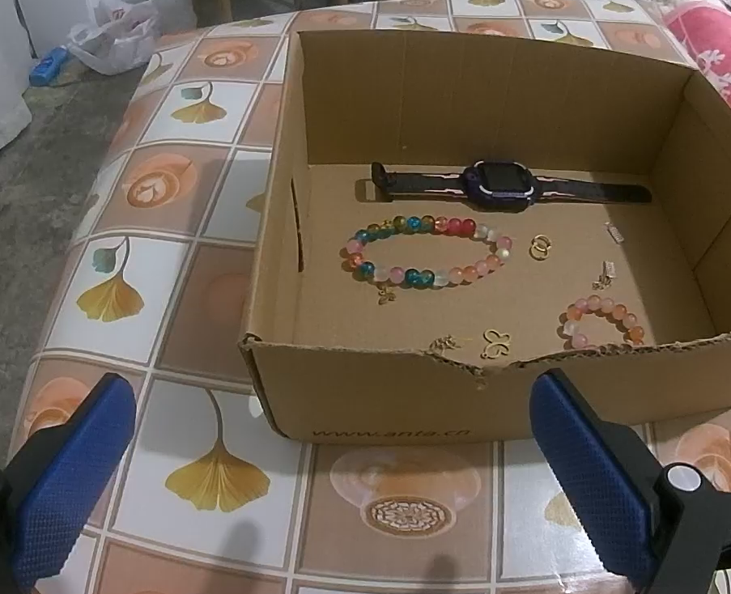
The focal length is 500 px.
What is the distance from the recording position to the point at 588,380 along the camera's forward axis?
0.179 meters

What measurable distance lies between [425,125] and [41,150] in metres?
1.160

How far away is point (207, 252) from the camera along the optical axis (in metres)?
0.315

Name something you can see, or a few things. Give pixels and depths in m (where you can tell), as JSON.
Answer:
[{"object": "cardboard box", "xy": [492, 405], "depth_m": 0.197}, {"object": "tiny rings", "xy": [541, 248]}]

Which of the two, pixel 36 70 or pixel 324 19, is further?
pixel 36 70

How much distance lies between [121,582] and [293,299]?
177mm

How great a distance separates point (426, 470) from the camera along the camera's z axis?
0.244 meters

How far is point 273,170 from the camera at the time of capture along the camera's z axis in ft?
0.637

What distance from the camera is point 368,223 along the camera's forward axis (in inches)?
12.94

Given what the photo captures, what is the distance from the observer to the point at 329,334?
0.930ft

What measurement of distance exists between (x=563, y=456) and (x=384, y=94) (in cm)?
27.7

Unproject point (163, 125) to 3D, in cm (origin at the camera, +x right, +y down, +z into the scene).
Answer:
(-17.6, -14.7, 38.9)

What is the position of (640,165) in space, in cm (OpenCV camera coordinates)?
(23.1, -10.3, 35.8)

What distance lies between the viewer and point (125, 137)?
391mm

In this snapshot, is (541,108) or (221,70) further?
(221,70)

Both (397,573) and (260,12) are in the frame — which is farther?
(260,12)

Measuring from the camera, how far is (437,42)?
0.923ft

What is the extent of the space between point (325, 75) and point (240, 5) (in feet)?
5.051
